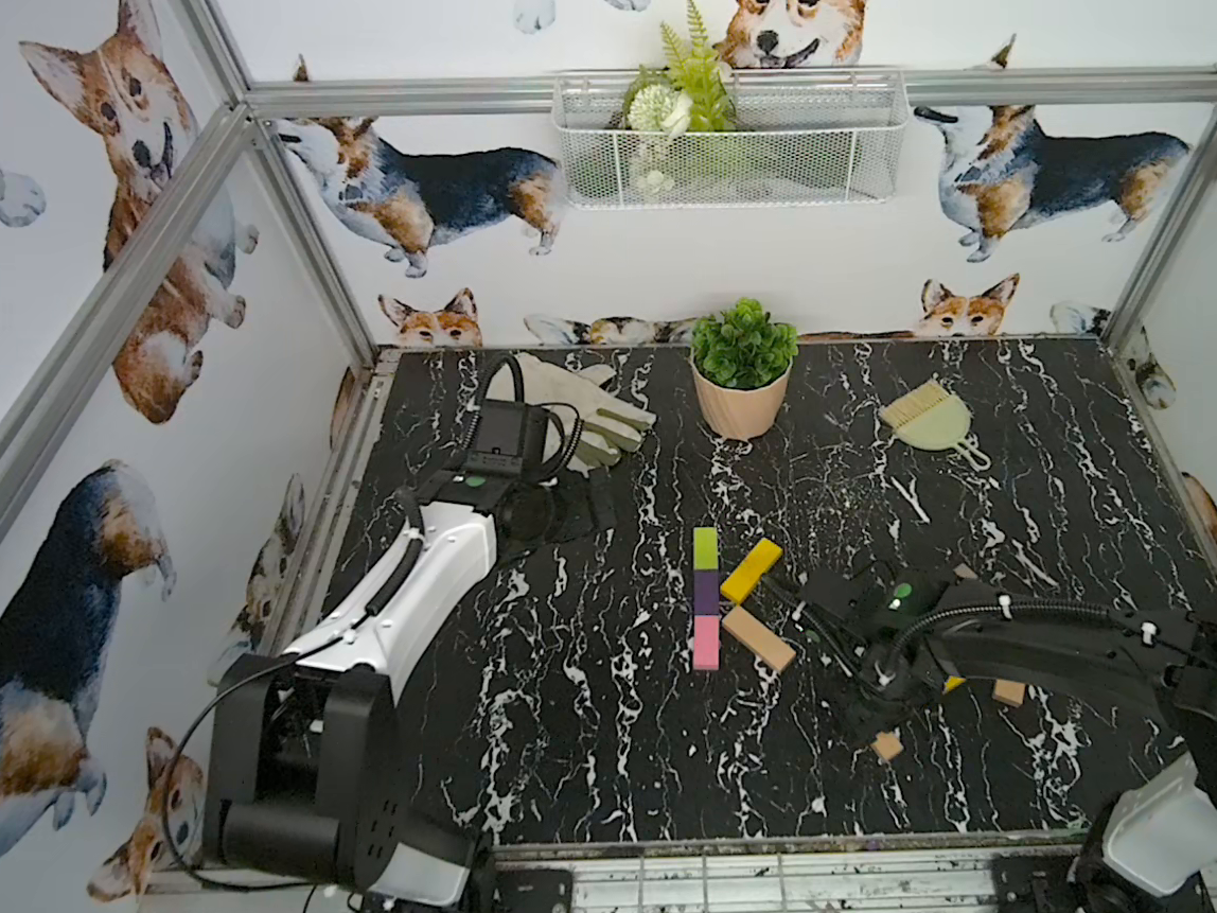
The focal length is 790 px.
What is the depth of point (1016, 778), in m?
0.834
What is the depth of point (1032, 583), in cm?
97.6
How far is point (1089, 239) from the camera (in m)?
1.146
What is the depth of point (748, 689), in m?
0.893
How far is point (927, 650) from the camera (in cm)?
60.2
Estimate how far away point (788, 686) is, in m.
0.897
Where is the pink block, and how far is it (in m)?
(706, 630), 0.933 m
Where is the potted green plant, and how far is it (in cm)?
(742, 358), 103.6 cm
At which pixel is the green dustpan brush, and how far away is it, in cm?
(935, 418), 114.5 cm
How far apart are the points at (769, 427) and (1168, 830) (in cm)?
67.0
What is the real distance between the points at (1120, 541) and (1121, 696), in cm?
58.5
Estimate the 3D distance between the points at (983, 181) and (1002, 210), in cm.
6.1
